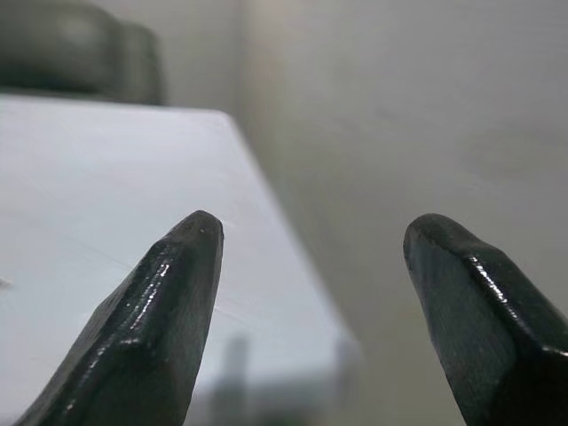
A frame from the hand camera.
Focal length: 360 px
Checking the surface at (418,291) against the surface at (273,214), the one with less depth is the surface at (418,291).
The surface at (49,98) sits 30.9 inches from the camera.
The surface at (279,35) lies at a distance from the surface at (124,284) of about 35.4 inches.
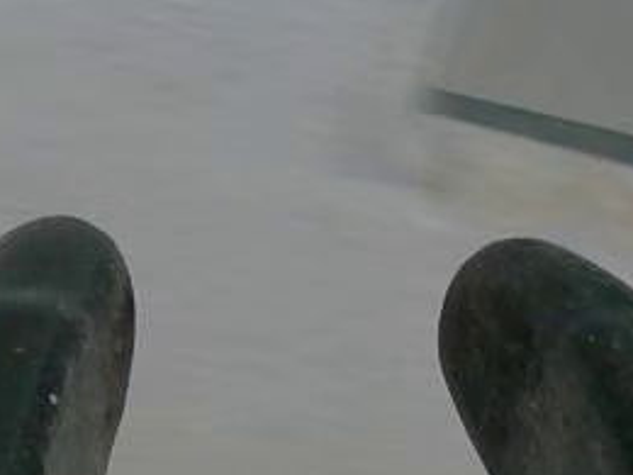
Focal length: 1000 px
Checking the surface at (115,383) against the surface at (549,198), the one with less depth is the surface at (115,383).
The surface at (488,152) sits 10.1 inches from the camera.
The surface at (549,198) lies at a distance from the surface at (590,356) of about 7.7 inches.
